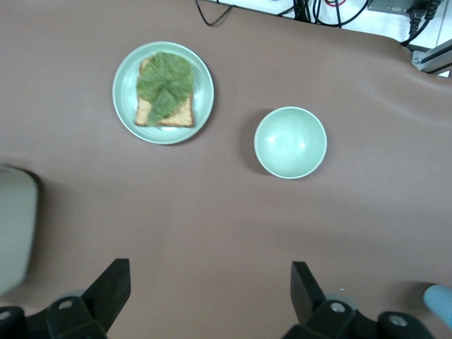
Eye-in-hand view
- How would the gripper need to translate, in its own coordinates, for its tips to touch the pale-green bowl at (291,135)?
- It needs 137mm right, 102mm up and 399mm forward.
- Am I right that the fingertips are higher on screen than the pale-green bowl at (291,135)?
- No.
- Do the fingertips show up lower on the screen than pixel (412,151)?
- Yes.
